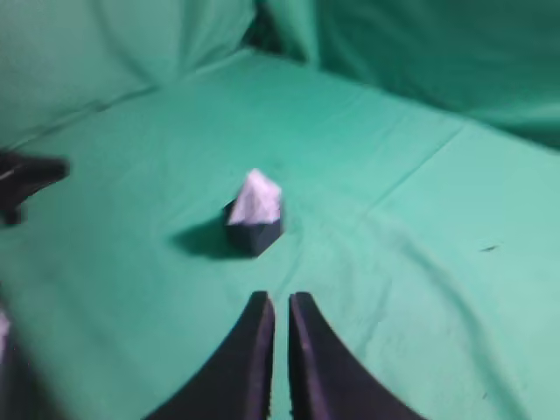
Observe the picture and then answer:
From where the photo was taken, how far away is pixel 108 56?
0.757 m

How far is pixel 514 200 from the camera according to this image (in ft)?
1.947

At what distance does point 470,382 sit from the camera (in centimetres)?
41.7

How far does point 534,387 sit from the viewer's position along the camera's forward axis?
414 millimetres

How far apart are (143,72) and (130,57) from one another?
0.039 meters

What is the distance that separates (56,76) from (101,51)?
8.6cm

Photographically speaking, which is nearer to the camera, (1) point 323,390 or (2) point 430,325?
(1) point 323,390

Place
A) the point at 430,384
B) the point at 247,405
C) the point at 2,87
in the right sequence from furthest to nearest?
the point at 2,87 > the point at 430,384 > the point at 247,405

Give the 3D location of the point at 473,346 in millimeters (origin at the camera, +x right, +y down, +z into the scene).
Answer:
(196, 156, 443)

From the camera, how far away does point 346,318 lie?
0.469 m

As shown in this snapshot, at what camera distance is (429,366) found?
431 mm

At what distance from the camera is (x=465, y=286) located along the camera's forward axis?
0.496 meters

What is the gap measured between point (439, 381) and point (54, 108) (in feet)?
2.307

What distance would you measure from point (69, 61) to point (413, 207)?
0.595 meters

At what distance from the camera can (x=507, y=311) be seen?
0.474 m

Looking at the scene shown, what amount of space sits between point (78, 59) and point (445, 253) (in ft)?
2.126

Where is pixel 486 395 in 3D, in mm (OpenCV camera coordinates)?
(193, 190, 408)

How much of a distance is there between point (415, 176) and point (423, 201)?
53mm

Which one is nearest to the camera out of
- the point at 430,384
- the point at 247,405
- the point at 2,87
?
the point at 247,405

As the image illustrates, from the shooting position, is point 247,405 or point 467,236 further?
point 467,236

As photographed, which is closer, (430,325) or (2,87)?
(430,325)

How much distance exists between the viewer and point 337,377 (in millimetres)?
76

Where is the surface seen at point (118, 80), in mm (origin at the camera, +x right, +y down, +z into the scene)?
(-301, -208, 795)
